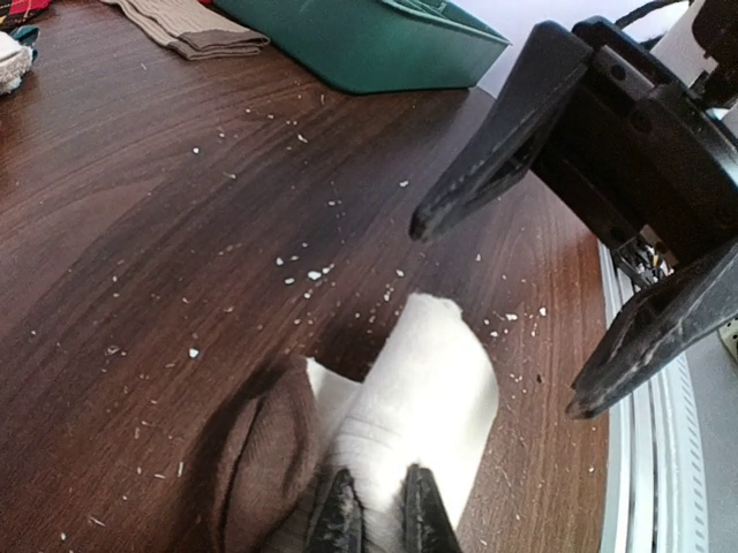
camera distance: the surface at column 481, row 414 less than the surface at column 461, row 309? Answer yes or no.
Yes
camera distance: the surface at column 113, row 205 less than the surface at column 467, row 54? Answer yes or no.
Yes
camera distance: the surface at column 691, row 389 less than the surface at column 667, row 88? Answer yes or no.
No
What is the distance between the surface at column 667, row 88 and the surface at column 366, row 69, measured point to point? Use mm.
222
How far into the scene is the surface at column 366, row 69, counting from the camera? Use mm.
260
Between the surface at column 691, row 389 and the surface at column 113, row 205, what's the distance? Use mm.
438
